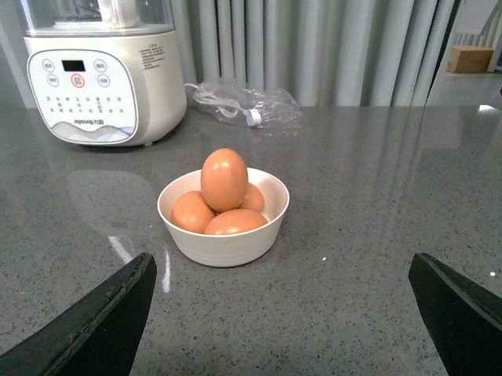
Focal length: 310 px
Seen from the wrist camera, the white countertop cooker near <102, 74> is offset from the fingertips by two hundred ten millimetres to the left.
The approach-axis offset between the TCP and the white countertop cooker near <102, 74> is three hundred sixty-one millimetres.
